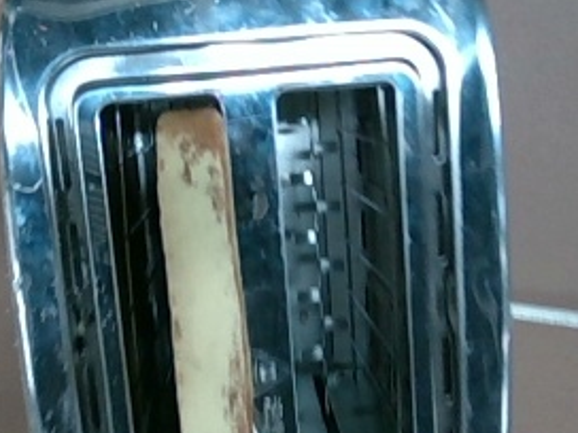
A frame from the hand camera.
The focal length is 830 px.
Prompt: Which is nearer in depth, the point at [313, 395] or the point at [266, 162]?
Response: the point at [266, 162]

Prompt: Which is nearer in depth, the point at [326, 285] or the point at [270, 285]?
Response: the point at [270, 285]

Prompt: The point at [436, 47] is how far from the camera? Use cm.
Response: The camera is 24.1 centimeters from the point at [436, 47].

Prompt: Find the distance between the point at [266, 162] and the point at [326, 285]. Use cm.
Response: Straight line: 12.9 centimeters.

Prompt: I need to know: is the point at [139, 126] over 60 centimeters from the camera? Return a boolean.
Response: false

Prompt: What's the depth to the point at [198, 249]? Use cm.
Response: 23.4 centimeters or so.

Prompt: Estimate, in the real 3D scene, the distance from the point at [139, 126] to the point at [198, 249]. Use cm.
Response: It comes to 4.7 centimeters.

